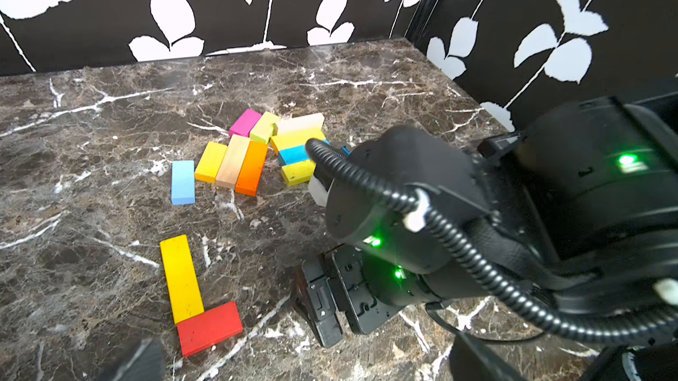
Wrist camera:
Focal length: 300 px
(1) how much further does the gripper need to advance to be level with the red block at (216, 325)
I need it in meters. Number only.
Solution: 0.146
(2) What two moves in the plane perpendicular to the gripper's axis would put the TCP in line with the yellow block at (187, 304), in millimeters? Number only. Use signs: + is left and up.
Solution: (119, -160)
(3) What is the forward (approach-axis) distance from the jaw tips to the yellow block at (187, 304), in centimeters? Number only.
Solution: 15.9
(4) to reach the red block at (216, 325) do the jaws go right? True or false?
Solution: False
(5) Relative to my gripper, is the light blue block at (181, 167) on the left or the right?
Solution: left
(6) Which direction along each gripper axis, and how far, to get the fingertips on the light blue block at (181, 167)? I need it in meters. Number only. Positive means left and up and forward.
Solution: (0.167, -0.083, 0.315)
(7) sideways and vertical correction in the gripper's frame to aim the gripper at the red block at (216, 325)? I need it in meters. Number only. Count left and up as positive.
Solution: (0.087, -0.172)
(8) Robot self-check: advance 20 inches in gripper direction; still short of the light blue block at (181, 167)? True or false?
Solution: False
